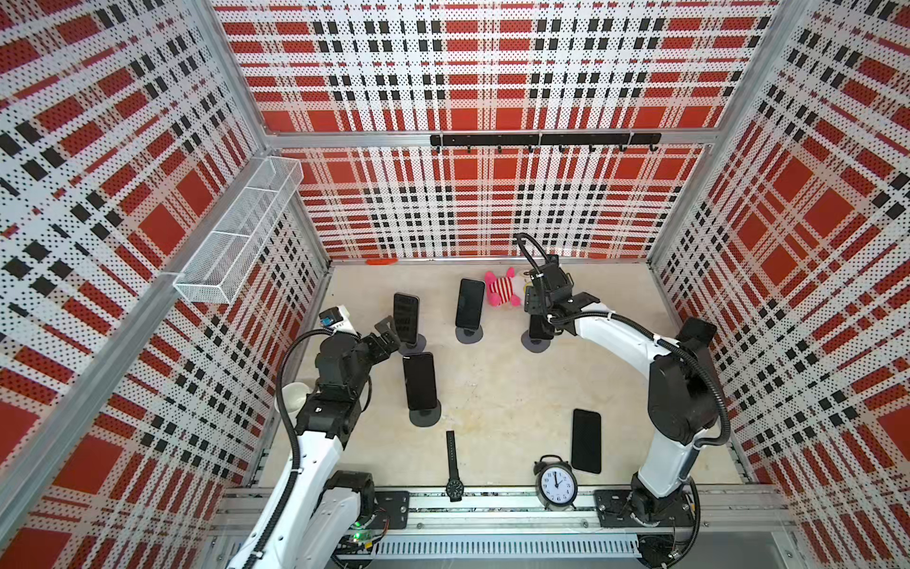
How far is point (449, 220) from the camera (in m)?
1.165
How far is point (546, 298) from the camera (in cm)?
72.1
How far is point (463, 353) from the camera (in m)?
1.004
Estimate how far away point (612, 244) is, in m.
1.240
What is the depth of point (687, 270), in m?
1.102
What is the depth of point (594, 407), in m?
0.898
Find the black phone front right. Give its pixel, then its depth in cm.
(586, 455), 81.4 cm
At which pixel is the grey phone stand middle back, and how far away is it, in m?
(464, 335), 1.038 m
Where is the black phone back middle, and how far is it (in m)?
(471, 295), 0.946 m
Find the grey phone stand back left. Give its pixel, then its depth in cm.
(419, 347), 101.3 cm
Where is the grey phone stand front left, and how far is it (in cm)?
(419, 417), 88.3 cm
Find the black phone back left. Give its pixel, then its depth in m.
(406, 307), 0.924 m
